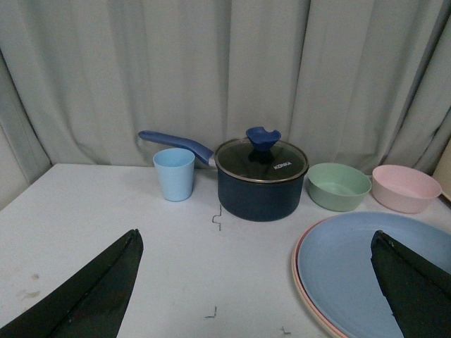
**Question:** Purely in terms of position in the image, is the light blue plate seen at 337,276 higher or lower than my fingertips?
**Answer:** lower

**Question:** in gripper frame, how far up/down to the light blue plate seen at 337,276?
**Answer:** down by 9.8 inches

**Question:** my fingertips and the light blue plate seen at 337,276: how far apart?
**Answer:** roughly 13.5 inches

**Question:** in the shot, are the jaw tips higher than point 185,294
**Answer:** yes

